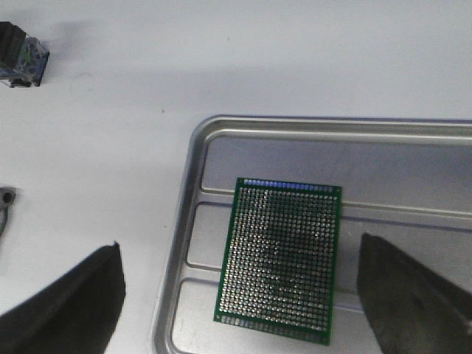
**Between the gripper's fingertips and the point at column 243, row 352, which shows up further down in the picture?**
the point at column 243, row 352

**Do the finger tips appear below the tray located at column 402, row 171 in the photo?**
yes

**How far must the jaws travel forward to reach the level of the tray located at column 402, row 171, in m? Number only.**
0.076

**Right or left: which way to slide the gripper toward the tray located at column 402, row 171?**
right

